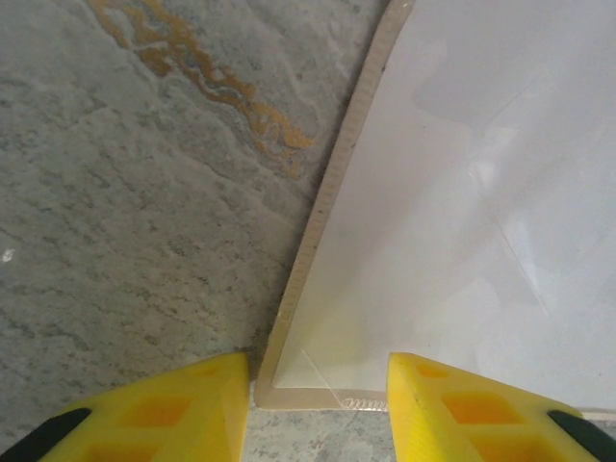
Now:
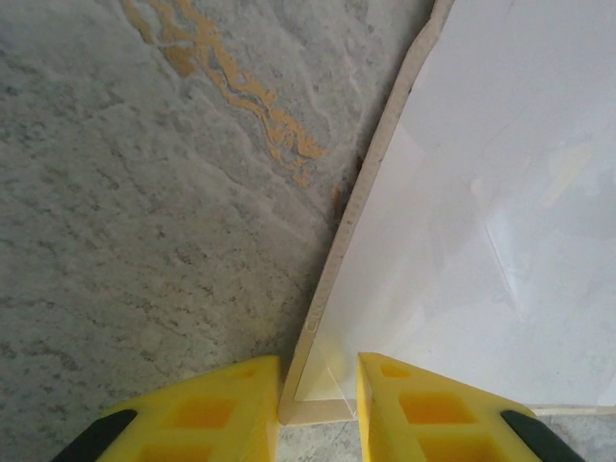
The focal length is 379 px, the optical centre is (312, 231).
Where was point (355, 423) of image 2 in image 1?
[368, 411]
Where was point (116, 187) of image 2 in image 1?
[107, 185]
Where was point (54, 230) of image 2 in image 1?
[55, 226]
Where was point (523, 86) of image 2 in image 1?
[550, 54]
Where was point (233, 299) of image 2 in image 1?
[229, 289]
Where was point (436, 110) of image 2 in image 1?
[440, 89]
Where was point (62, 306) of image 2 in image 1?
[69, 294]
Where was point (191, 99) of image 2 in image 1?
[170, 98]
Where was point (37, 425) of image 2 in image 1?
[59, 396]
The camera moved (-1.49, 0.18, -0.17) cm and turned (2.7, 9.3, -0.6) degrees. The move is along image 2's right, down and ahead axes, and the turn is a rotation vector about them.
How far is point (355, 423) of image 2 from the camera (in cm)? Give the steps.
Match in image 1: (368, 411)
Lens distortion: small
With the camera's turn undone = (368, 411) rotated by (-2.7, -9.3, 0.6) degrees = (305, 432)
Shift in x = 305 - 355 = -50 px
Pixels from centre = 305 - 312 = -7 px
Depth = (focal length × move right - pixels from centre × move ahead) / shift = (379 × (-1.49) - (-7) × (-0.17)) / (-50) = (-564.71 - 1.19) / (-50) = -565.9 / (-50) = 11.3 cm
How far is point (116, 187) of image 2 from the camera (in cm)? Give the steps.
Match in image 1: (107, 185)
Lens distortion: small
With the camera's turn undone = (107, 185) rotated by (-2.7, -9.3, 0.6) degrees = (21, 196)
Shift in x = 21 - 116 = -95 px
Pixels from centre = 21 - 312 = -291 px
Depth = (focal length × move right - pixels from centre × move ahead) / shift = (379 × (-1.49) - (-291) × (-0.17)) / (-95) = (-564.71 - 49.47) / (-95) = -614.18 / (-95) = 6.5 cm
